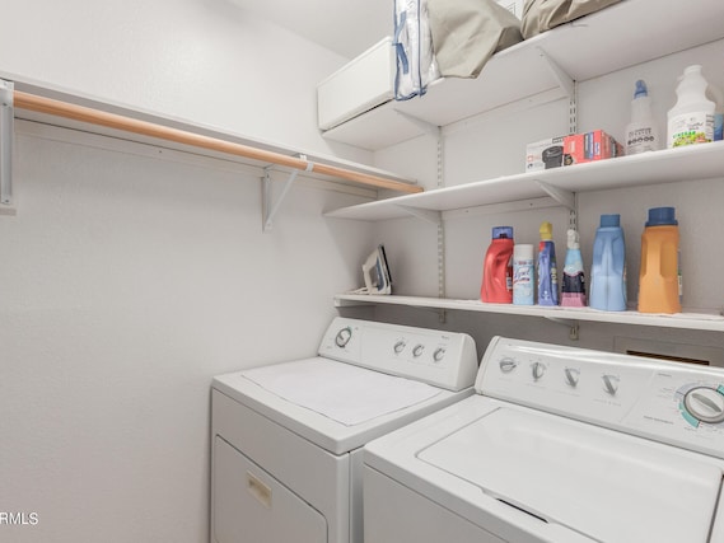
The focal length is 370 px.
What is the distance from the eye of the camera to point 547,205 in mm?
1502

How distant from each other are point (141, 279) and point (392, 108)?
1.31 metres

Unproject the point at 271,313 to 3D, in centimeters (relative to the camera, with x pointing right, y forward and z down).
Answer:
(-45, 180, 21)

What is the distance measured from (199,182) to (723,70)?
1880mm

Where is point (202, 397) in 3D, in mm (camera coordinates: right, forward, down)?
(-696, 1582, 551)

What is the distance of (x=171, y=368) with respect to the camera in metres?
1.50

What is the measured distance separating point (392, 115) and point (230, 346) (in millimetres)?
1340

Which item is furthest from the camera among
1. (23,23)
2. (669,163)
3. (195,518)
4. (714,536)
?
(195,518)

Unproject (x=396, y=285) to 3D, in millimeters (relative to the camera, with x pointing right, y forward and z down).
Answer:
(198, 2125, 82)

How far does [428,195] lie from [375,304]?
3.00 feet

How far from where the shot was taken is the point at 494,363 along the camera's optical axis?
134 cm

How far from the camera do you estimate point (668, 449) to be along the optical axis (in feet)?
3.05

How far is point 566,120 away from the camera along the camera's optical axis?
4.72ft

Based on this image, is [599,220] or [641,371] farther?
[599,220]

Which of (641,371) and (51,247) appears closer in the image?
(641,371)

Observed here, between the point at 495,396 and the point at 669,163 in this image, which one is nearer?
the point at 669,163

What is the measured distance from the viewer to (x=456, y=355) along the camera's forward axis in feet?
4.67

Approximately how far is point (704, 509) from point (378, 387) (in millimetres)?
932

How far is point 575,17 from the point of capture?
108cm

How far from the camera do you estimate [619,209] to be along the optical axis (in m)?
1.32

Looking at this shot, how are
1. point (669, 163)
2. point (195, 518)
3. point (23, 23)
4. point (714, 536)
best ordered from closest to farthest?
point (714, 536), point (669, 163), point (23, 23), point (195, 518)

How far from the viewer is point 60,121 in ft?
4.08

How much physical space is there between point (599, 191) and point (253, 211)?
1.45 metres
